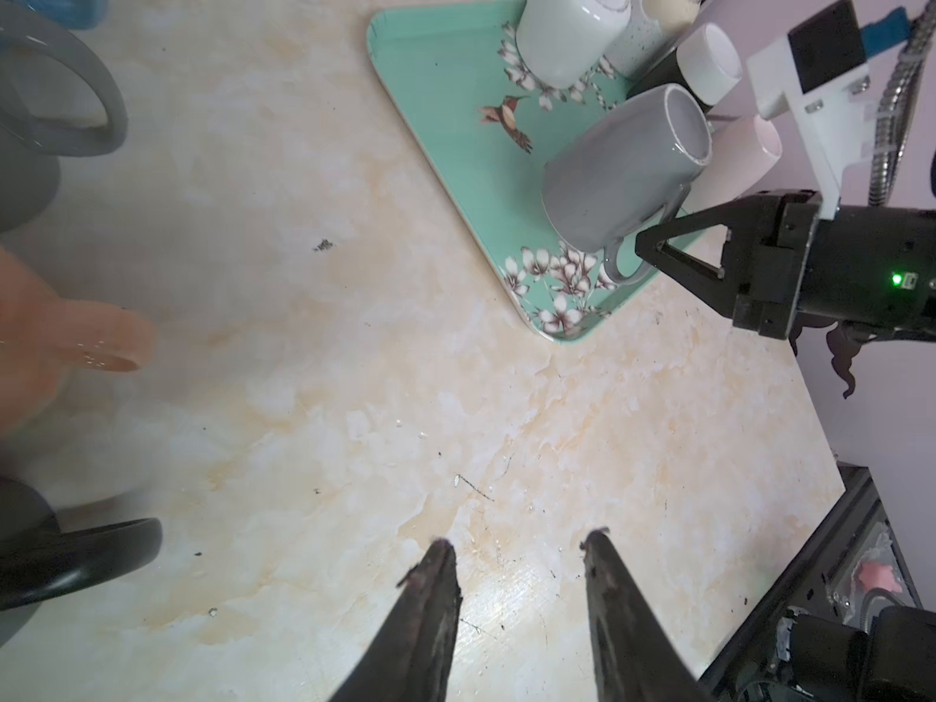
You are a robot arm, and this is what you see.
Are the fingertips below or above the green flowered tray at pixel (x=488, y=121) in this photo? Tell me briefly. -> In the photo, the fingertips are below the green flowered tray at pixel (x=488, y=121).
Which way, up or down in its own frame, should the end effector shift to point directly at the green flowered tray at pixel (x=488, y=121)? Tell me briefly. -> Move up.
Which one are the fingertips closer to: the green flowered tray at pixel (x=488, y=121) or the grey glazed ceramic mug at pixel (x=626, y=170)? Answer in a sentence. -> Weighing the green flowered tray at pixel (x=488, y=121) against the grey glazed ceramic mug at pixel (x=626, y=170), the one closer to the hand is the grey glazed ceramic mug.
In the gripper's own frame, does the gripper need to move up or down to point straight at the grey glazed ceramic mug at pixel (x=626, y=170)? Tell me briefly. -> Shift up.
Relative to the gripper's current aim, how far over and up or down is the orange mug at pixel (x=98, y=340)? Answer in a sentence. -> To center the orange mug at pixel (x=98, y=340) on the tool axis, the gripper moves 153 millimetres left and 21 millimetres up.
